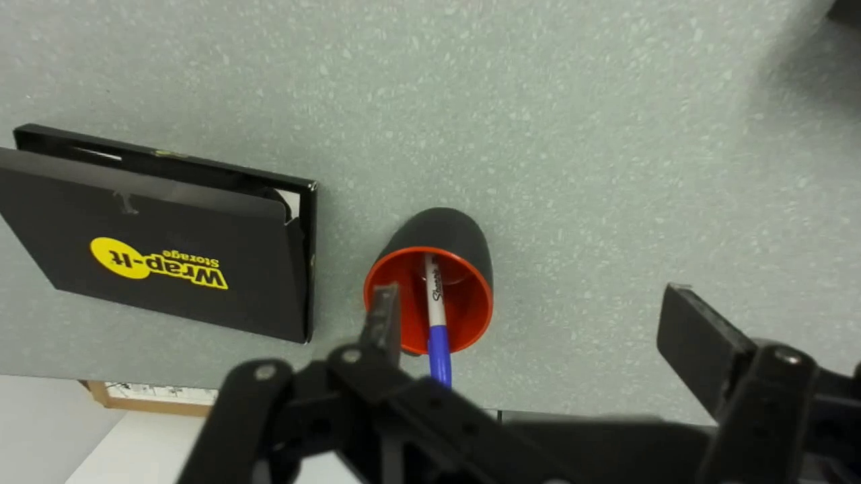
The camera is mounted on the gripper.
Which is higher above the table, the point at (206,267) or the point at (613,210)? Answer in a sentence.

Of the point at (206,267) and the point at (613,210), the point at (206,267) is higher.

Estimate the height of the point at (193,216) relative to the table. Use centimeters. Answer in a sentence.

Measured up from the table, the point at (193,216) is at 5.9 cm.

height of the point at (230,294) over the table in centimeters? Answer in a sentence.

The point at (230,294) is 3.7 cm above the table.

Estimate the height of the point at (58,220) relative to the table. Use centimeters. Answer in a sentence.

Relative to the table, the height of the point at (58,220) is 5.1 cm.

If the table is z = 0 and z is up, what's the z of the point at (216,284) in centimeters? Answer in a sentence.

Relative to the table, the height of the point at (216,284) is 4.1 cm.

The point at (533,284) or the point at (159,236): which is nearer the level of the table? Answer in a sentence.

The one that's lower is the point at (533,284).

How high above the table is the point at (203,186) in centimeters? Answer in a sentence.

The point at (203,186) is 5.4 cm above the table.

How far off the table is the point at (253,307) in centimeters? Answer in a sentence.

The point at (253,307) is 3.3 cm above the table.

